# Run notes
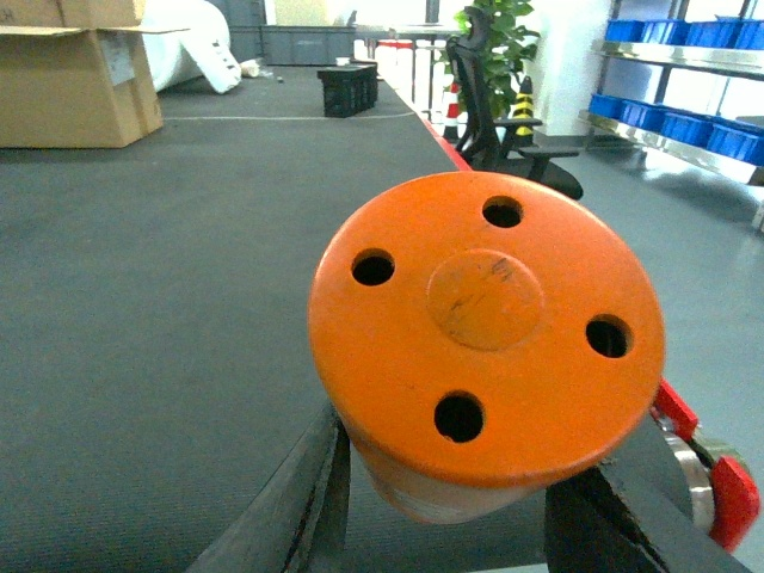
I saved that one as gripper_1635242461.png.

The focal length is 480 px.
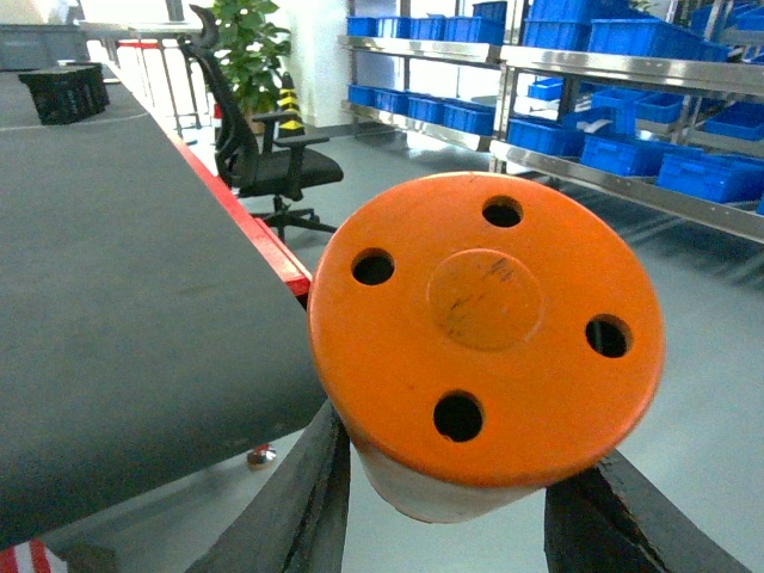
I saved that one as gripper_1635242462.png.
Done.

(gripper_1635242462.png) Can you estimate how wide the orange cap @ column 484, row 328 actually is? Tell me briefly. Something like 47 mm.
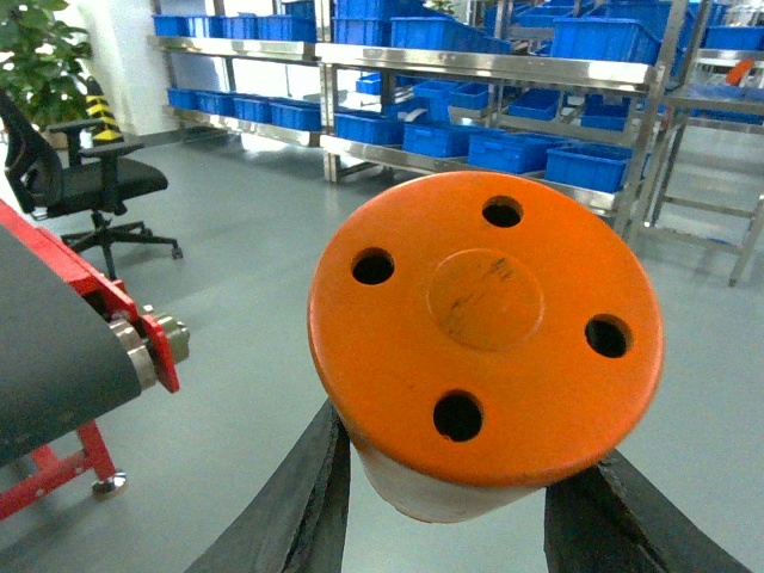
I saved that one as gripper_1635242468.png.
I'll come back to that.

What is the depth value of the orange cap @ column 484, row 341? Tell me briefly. Roughly 62 mm from the viewpoint.
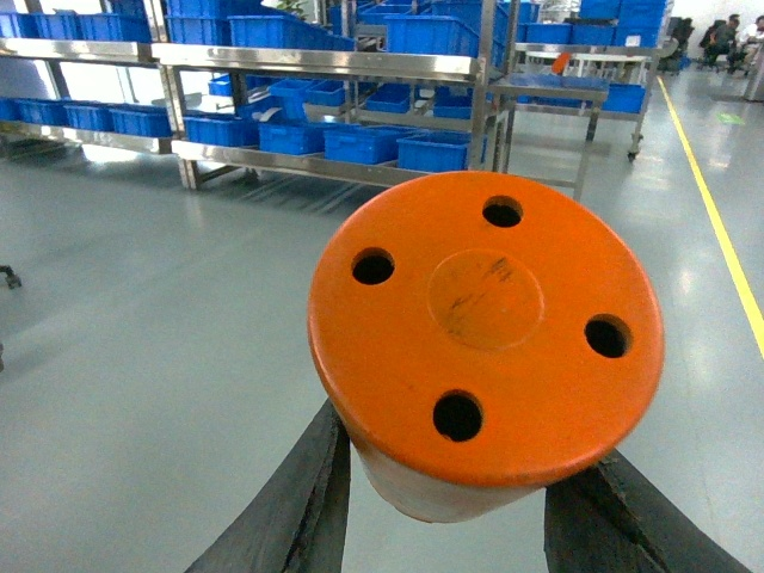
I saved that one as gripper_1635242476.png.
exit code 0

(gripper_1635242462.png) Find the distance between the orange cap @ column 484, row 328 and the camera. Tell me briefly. Maybe 62 mm.
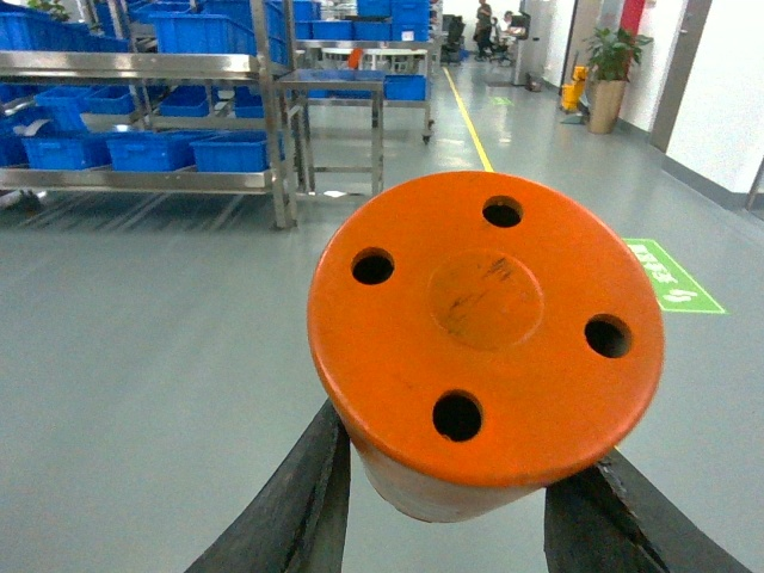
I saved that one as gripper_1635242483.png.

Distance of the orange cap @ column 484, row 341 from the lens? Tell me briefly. 62 mm from the camera.
